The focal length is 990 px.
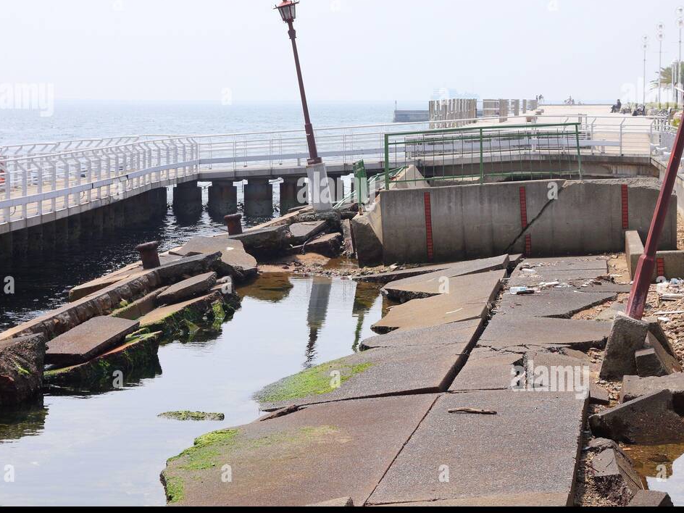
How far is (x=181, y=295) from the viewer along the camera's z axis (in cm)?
1654

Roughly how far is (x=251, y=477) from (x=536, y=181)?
12976 mm

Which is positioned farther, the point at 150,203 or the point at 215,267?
the point at 150,203

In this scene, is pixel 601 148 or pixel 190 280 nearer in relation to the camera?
pixel 190 280

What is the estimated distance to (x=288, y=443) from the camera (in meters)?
8.87

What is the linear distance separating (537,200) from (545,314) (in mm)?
6550

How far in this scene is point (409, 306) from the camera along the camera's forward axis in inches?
608

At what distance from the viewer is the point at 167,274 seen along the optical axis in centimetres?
1806

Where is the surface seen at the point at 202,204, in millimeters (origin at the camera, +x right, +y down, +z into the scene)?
(-5809, -2159, 40981)

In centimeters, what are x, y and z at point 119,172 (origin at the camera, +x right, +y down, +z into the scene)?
(-724, -275, 3204)

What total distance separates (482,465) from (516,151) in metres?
19.7

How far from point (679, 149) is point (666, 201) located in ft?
1.90

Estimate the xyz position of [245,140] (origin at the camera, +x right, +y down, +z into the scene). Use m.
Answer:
(-3.77, -4.54, 38.57)

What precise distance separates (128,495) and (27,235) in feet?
56.6

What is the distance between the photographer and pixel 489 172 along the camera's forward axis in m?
25.3

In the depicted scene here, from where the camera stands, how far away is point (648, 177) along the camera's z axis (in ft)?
65.9

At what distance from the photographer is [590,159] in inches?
1132

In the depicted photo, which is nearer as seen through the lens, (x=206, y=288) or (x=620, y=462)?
(x=620, y=462)

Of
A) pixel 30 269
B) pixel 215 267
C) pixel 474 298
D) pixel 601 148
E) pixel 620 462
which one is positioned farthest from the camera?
pixel 601 148

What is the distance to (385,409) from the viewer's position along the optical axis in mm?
9530

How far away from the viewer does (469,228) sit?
19758 millimetres

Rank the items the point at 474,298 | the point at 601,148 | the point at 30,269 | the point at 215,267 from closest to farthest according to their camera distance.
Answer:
1. the point at 474,298
2. the point at 215,267
3. the point at 30,269
4. the point at 601,148

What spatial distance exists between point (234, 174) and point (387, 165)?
19566mm
